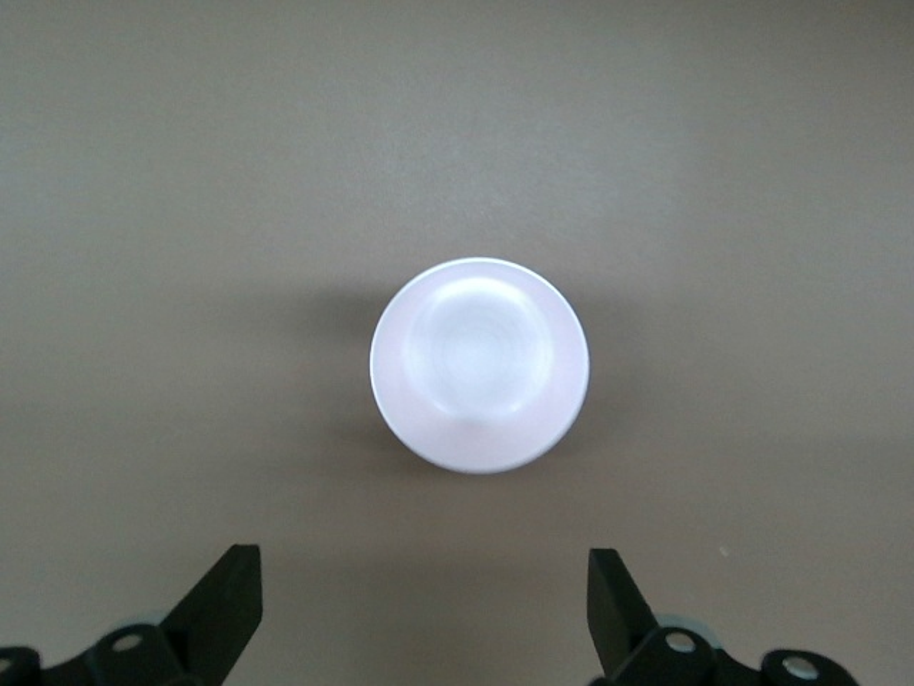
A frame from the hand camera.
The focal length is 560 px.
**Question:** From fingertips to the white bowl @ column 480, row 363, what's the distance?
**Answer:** Approximately 178 mm.

